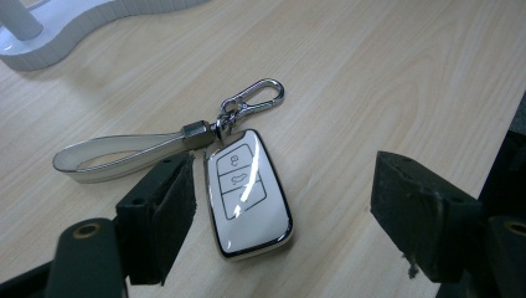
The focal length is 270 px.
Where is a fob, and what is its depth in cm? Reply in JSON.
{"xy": [251, 216], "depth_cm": 13.2}
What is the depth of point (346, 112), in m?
0.177
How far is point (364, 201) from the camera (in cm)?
14.9
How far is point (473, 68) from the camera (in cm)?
19.0
